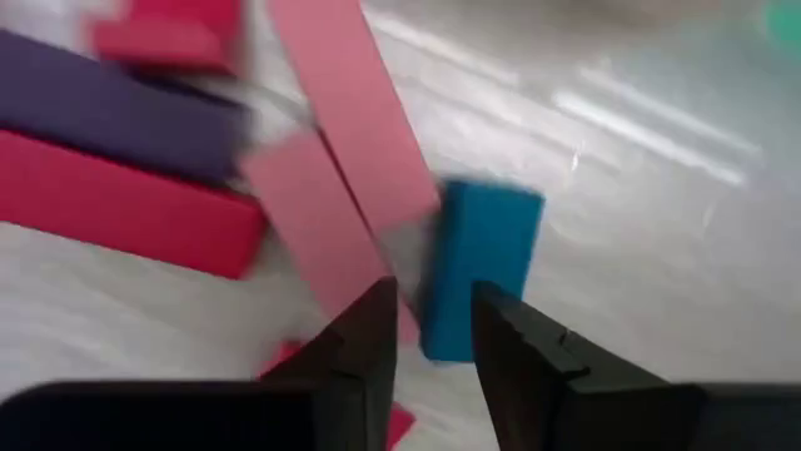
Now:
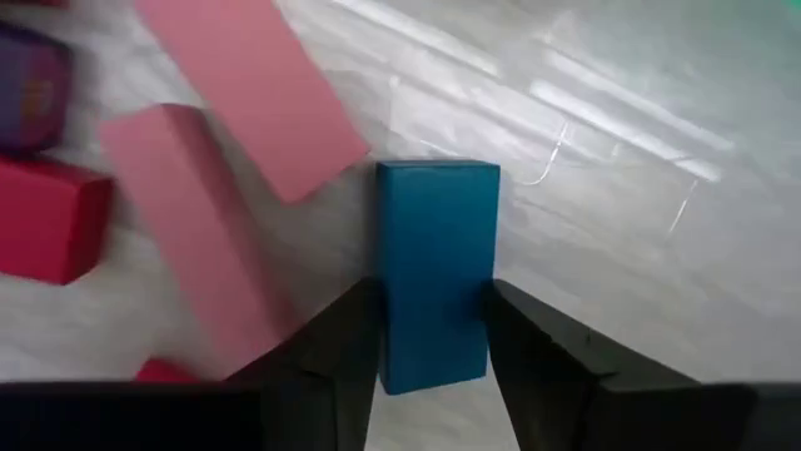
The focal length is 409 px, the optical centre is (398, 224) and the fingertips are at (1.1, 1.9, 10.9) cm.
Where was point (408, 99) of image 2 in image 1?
[472, 125]
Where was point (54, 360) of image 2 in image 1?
[216, 336]
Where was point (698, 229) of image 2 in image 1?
[724, 230]
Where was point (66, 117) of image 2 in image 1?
[238, 156]
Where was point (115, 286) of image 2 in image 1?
[263, 282]
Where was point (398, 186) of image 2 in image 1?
[468, 202]
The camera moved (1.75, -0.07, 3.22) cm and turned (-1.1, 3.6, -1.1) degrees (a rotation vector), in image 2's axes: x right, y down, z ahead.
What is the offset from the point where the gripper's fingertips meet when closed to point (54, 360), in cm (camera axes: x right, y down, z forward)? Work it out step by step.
Match in image 1: (216, 336)
Lens distortion: small
With the camera's turn undone = (216, 336) rotated by (1.1, -3.6, 1.1) degrees = (183, 327)
Shift in x = 183 − 54 = 129 px
Pixels from centre = 183 − 398 = -215 px
Depth = (focal length × move right − pixels from centre × move ahead) ÷ shift = (409 × 1.75 − (-215) × 3.22) ÷ 129 = (715.75 − (-692.3)) ÷ 129 = 1408.05 ÷ 129 = 10.9 cm
Right of the camera ≈ -9.3 cm
Down from the camera ≈ 3.7 cm
From the fingertips = (right, down, depth) − fingertips = (-9.3, 3.7, 10.9) − (1.1, 1.9, 10.9) = (-10.4, 1.8, 0.0) cm
Between the fingers? no
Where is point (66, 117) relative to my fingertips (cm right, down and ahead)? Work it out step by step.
Match in image 1: (238, 156)
Lens distortion: small
With the camera's turn undone = (238, 156) rotated by (1.1, -3.6, 1.1) degrees = (208, 143)
Shift in x = 208 − 66 = 142 px
Pixels from centre = 208 − 398 = -190 px
Depth = (focal length × move right − pixels from centre × move ahead) ÷ shift = (409 × 1.75 − (-190) × 3.22) ÷ 142 = (715.75 − (-611.8)) ÷ 142 = 1327.55 ÷ 142 = 9.3 cm
Right of the camera = (x − centre x) × depth ÷ focal length = (66 − 398) × 9.3 ÷ 409 = -7.5 cm
Down from the camera = (y − centre y) × depth ÷ focal length = (117 − 224) × 9.3 ÷ 409 = -2.4 cm
From the fingertips = (right, down, depth) − fingertips = (-7.5, -2.4, 9.3) − (1.1, 1.9, 10.9) = (-8.6, -4.3, -1.6) cm
Between the fingers? no
